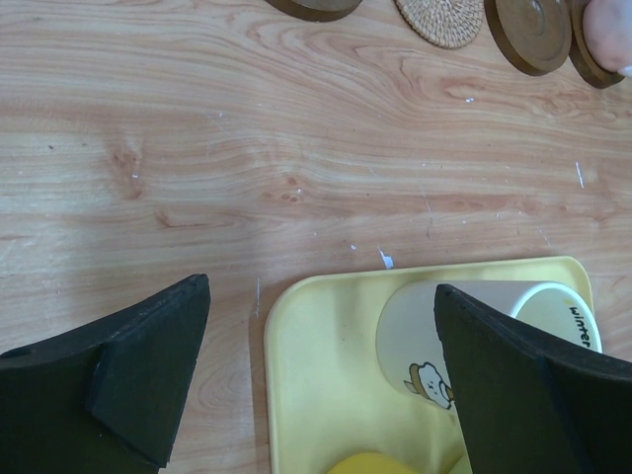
(1) Not the pixel distance, the real one: how far is the point at (269,192) from the point at (150,76)? A rough figure will do. Reply in plain English.
Solution: Roughly 88 mm.
(2) I'd like the distance from the camera to the point at (295,93). A rough figure will do. Reply in plain English.
Solution: Somewhere near 244 mm.
(3) Please estimate how far the point at (571,282) lies from the point at (511,293). A rough figure will do. Reply in plain English.
Solution: Looks like 216 mm.
(4) How far is the point at (150,76) from me, looking through this camera? A rough figure will do. Reply in plain English.
Solution: 205 mm or so.
(5) Are the camera and the point at (269,192) less than 100 mm apart? (yes/no)
Solution: no
(6) Compute the depth of the point at (571,282) in camera coordinates. A rough figure will do. Reply in plain English.
Solution: I'd estimate 349 mm.
